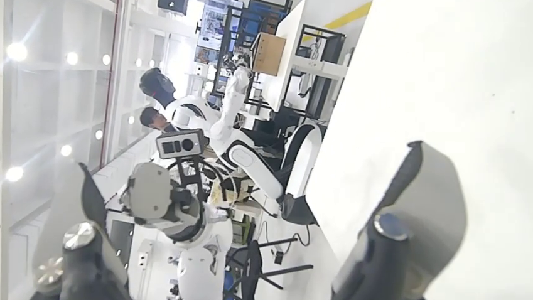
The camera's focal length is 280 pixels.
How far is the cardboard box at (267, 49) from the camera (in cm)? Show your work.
True size ≈ 21.7 cm
Opposite edges: (262, 72), (271, 34)
Apparent size = √((271 − 262)² + (72 − 34)²) = 39 px
Depth = focal length × true size / apparent size = 280 × 21.7 / 39 = 155.8 cm
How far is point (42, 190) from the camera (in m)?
4.320
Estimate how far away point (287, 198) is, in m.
2.066
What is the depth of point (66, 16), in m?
4.061
